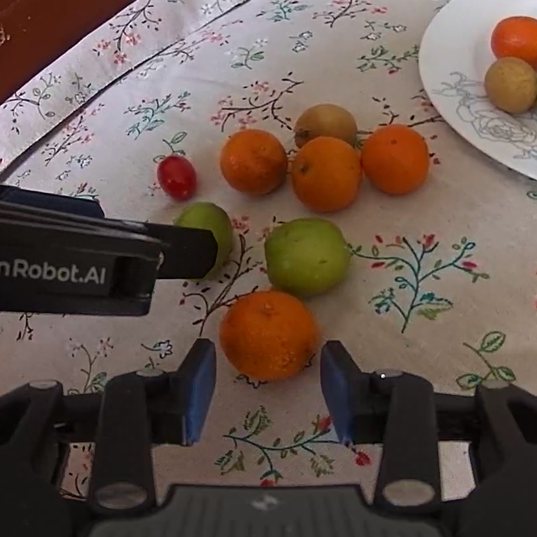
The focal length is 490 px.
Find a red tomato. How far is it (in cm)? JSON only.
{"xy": [177, 176], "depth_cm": 25.1}
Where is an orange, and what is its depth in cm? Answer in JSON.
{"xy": [268, 333], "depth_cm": 14.8}
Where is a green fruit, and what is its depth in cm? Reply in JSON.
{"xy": [308, 253], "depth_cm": 18.3}
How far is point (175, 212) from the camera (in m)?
0.26
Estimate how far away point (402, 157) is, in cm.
19.9
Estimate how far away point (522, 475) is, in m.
0.06
